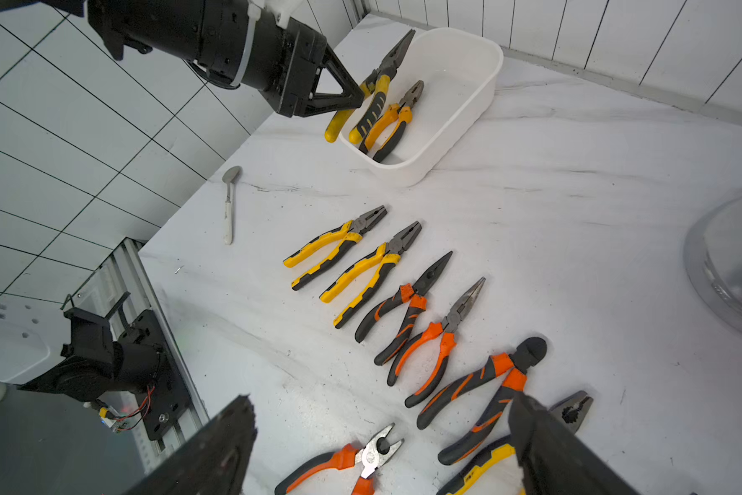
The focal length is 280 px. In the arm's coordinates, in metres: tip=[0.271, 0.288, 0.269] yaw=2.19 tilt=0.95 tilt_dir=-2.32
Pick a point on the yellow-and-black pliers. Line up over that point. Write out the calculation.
Yellow-and-black pliers: at (352, 229)
Going straight down, the gripper lands at: (444, 406)
Error right in the image ~ -0.119 m
Error up in the image ~ 0.219 m
Image right, in the arm's axes = (cos(yaw), sin(yaw)) = (cos(2.19), sin(2.19)) = (-0.580, 0.814)
Image up, in the arm's axes = (-sin(yaw), cos(yaw)) = (-0.814, -0.580)
Move = error right * image right + error up * image up = -0.119 * (-0.580, 0.814) + 0.219 * (-0.814, -0.580) = (-0.109, -0.224) m
Goal = tip + move = (0.271, 0.288) + (-0.109, -0.224) = (0.162, 0.064) m
Length of the move = sqrt((-0.109)**2 + (-0.224)**2) = 0.249 m
Lined up to begin with (within 0.02 m)? 0.249 >= 0.02, so no
